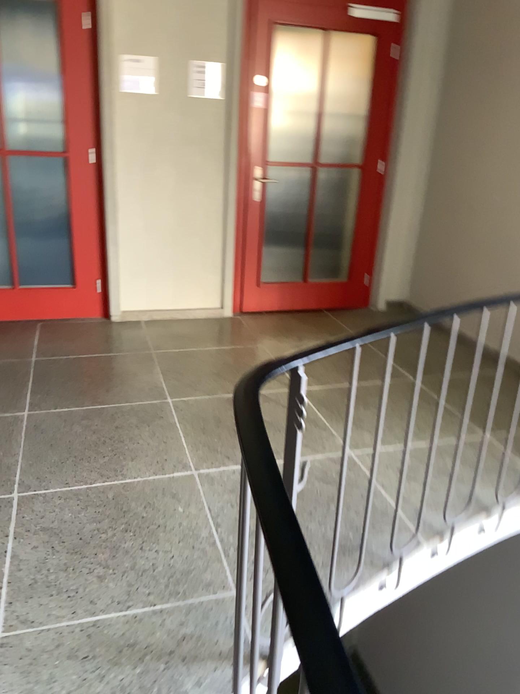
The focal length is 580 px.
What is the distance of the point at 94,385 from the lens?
3.12 meters

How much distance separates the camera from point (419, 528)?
87.8 inches

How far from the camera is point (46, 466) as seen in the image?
2400mm

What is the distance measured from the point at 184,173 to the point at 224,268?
72 cm

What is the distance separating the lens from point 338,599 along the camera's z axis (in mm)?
1852

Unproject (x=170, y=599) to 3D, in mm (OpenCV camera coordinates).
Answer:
(-278, 779, 1784)

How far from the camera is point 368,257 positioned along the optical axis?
4.59 metres

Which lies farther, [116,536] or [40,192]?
[40,192]

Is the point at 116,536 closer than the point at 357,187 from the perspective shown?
Yes

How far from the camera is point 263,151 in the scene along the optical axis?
407 centimetres

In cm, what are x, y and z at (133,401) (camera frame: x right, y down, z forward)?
(-66, 29, 297)

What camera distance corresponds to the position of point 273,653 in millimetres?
1224

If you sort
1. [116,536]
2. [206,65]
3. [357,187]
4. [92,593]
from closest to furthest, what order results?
[92,593] < [116,536] < [206,65] < [357,187]

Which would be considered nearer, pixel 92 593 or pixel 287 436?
pixel 287 436

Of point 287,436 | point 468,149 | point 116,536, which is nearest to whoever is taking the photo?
point 287,436

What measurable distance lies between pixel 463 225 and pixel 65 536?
328cm

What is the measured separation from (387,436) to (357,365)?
0.50 m

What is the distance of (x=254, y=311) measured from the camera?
14.7 feet

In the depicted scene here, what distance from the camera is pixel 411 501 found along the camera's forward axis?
241 centimetres

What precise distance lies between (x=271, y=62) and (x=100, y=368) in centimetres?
235

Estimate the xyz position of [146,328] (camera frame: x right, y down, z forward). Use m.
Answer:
(-0.79, -0.12, 4.01)

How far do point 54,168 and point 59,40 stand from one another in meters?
0.74

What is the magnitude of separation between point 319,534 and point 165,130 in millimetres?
2806
